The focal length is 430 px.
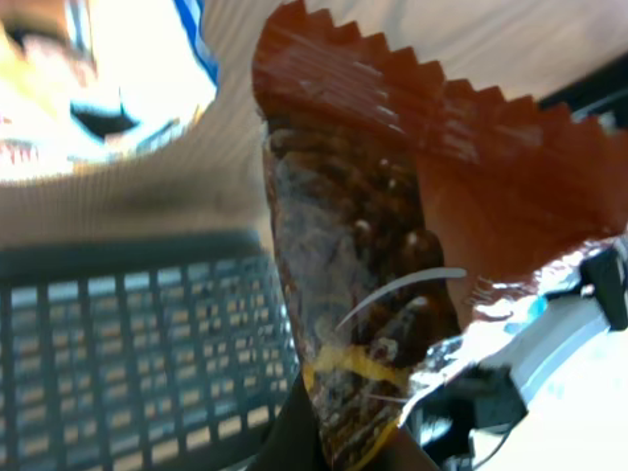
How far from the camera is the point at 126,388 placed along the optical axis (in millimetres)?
445

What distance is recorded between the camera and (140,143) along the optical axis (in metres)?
0.17

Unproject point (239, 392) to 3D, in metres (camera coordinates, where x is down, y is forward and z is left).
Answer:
(0.180, 0.495, 0.084)

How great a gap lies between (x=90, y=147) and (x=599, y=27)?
0.26 meters

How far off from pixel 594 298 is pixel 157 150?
1.757 ft

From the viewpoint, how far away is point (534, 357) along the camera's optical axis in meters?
0.49

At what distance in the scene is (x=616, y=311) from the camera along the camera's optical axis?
51.9cm

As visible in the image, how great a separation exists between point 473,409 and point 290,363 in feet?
0.72

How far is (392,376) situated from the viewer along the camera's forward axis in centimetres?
6.2

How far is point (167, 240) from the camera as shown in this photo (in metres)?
0.52

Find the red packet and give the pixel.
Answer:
(345, 196)

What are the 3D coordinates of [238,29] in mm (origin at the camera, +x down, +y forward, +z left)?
(-83, 172, 30)

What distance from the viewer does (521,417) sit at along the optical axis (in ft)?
1.52

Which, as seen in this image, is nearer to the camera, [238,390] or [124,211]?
[124,211]

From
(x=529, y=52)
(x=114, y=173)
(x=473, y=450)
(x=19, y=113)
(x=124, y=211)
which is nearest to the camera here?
(x=19, y=113)

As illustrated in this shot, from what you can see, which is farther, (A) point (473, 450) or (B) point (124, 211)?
(A) point (473, 450)

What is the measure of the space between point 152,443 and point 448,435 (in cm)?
30.8

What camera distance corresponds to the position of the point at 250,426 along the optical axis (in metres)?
0.48
